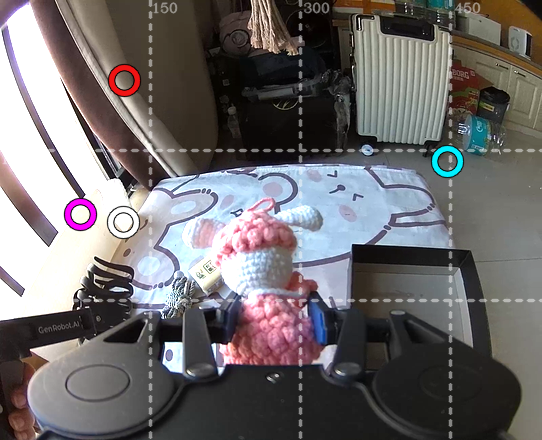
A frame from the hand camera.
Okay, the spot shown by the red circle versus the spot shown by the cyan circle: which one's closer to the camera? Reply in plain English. Looks like the spot shown by the red circle.
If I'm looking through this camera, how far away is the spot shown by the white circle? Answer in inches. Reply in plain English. Estimated at 22.7in.
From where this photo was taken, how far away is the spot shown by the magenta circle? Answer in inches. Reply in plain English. Approximately 16.8in.
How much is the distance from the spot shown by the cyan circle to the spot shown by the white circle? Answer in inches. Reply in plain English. About 45.4in apart.
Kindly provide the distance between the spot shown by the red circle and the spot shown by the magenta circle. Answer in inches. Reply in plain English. Around 12.0in, point to point.
